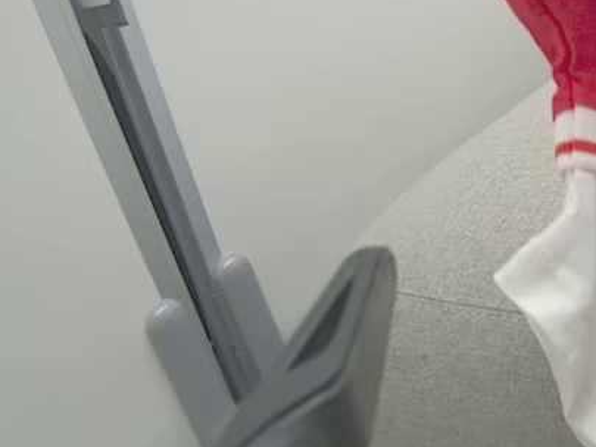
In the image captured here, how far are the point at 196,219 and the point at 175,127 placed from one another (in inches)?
3.43

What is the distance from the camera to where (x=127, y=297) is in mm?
691

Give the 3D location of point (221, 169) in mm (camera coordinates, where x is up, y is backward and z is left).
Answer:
(52, -751, 67)

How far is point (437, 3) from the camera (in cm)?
97.6

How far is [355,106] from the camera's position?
2.871 feet

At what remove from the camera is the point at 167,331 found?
28.18 inches

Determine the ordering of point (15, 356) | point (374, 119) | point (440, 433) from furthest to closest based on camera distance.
point (374, 119) → point (15, 356) → point (440, 433)

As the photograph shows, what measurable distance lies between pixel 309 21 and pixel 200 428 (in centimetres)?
42.7

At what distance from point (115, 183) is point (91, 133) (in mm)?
45

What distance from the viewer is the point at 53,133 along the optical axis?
2.085 ft

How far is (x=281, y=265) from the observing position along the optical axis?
818 millimetres

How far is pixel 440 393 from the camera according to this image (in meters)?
0.395

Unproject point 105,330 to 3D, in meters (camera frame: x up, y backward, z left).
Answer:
(-0.088, -0.681, 0.150)

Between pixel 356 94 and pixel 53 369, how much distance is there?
0.429 m

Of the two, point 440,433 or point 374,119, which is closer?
point 440,433

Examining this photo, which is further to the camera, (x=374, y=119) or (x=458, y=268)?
(x=374, y=119)

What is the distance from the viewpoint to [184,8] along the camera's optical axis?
703 mm

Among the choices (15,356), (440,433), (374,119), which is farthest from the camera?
(374,119)

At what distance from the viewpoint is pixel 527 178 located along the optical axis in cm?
44.5

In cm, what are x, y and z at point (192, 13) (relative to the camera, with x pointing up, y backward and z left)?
(18.9, -71.1, 8.9)

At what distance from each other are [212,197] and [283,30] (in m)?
0.189

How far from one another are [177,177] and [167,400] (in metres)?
0.203
